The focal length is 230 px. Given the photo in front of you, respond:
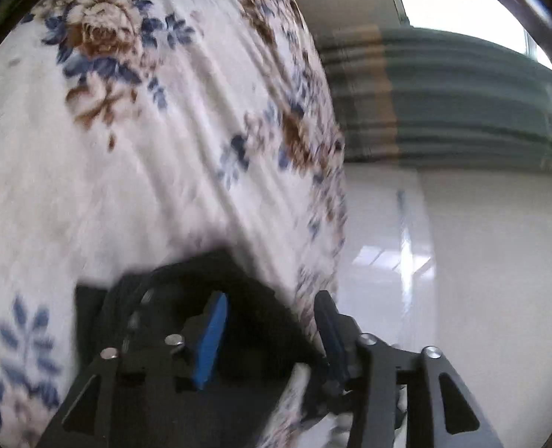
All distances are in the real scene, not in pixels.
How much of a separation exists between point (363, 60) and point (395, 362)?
125.6 cm

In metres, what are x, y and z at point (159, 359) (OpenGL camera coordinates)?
(-0.041, -0.047, -0.062)

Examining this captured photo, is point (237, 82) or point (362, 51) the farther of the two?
point (362, 51)

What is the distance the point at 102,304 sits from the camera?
0.402ft

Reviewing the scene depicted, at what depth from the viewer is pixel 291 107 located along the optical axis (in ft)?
1.45

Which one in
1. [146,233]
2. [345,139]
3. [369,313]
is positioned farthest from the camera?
[345,139]

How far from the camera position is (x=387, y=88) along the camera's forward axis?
96.1 cm

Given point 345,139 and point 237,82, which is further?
point 345,139

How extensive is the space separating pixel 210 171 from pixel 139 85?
12.7 centimetres

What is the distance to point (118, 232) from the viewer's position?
0.15 metres

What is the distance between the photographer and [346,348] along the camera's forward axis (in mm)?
74

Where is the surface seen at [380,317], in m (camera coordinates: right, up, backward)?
(0.428, -0.374, -0.805)

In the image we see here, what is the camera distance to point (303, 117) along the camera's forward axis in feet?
1.65

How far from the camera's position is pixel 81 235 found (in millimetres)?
117

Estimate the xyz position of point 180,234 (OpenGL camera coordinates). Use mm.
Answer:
(-92, -10, -208)

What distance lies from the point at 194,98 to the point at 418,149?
4.660 ft

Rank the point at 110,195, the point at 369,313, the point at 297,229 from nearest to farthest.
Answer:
the point at 110,195, the point at 297,229, the point at 369,313

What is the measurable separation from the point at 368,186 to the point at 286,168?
948mm

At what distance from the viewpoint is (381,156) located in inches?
50.52

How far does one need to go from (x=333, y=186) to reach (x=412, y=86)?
2.746 feet

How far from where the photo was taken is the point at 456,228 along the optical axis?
970 millimetres

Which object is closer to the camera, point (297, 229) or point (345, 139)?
point (297, 229)

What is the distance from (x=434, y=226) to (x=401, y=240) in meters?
0.26
